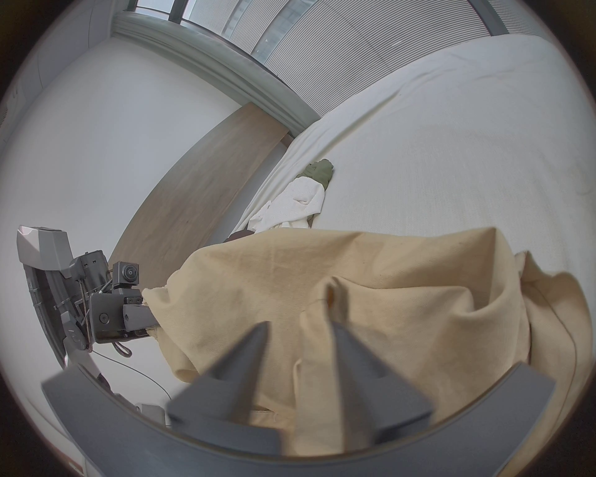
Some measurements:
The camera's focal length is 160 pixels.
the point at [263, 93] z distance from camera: 0.84 m
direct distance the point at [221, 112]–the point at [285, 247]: 1.33 m
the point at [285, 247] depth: 0.14 m
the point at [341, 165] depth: 0.32 m
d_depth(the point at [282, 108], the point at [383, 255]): 0.84 m
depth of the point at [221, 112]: 0.92 m
